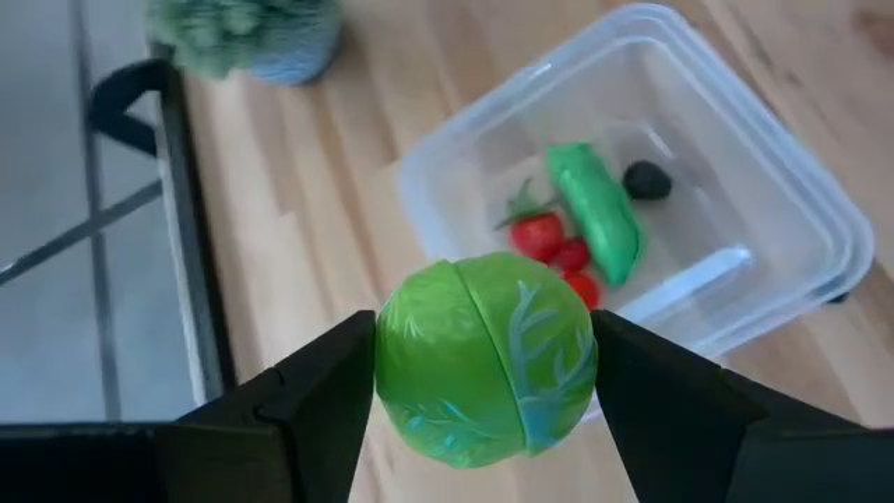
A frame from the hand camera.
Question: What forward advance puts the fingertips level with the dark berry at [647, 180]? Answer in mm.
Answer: 159 millimetres

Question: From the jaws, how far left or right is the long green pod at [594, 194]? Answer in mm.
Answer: 70 millimetres to the right

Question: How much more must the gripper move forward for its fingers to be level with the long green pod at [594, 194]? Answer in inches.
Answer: 6.1 inches

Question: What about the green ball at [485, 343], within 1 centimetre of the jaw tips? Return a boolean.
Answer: false

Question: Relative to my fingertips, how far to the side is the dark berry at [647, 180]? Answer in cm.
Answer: 10.1 centimetres to the right

